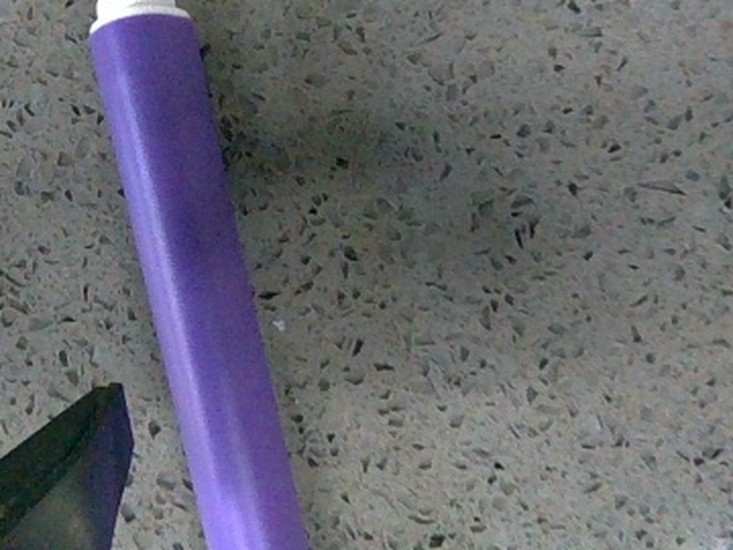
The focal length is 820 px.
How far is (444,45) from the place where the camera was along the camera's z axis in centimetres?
13.5

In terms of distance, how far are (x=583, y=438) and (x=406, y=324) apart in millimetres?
36

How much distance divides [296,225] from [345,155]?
14mm

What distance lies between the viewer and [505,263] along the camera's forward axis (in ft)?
0.451

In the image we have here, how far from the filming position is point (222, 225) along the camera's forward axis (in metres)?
0.122

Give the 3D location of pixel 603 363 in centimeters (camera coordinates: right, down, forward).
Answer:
(4.1, 1.5, 13.9)

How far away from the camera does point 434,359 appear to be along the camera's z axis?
0.450 feet

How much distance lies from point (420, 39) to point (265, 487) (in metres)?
0.076

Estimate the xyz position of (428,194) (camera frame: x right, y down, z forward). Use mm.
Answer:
(10, -13, 136)

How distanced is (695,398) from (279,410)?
72 mm

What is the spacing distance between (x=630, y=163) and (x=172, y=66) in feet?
0.253

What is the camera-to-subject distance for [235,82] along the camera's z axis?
133mm

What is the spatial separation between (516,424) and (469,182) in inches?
1.64

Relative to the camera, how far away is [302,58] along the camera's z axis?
13.3cm

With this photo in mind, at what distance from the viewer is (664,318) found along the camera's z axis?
140 millimetres

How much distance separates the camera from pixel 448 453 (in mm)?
138

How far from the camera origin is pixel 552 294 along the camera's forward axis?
0.138 metres

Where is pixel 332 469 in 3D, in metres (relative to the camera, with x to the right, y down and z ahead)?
(-0.006, 0.032, 0.137)
